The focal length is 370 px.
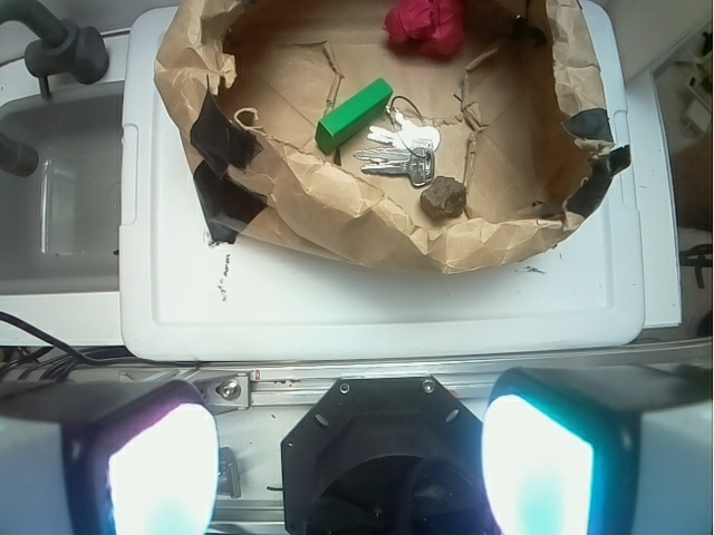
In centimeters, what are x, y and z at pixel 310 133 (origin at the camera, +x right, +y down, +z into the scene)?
(-2.4, -11.5, 30.2)

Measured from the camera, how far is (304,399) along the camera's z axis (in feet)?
0.988

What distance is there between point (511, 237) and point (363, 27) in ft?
0.756

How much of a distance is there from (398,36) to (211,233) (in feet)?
0.735

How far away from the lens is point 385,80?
303 mm

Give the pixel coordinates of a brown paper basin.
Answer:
(334,212)

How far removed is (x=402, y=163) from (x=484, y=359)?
17.5 centimetres

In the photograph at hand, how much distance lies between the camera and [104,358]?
1.052 ft

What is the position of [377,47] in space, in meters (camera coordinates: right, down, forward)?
(0.033, -0.193, 0.307)

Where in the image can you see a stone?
(443, 197)

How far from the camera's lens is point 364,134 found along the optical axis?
0.985 feet

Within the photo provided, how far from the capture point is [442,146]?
0.983 ft

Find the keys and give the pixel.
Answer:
(404,153)

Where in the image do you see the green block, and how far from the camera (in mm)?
(354,114), 284 mm

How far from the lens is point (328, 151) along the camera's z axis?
295mm

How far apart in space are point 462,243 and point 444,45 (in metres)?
0.195

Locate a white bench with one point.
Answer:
(368,307)

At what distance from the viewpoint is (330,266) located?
302 millimetres

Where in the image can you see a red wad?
(426, 26)

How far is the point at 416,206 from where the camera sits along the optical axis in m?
0.294
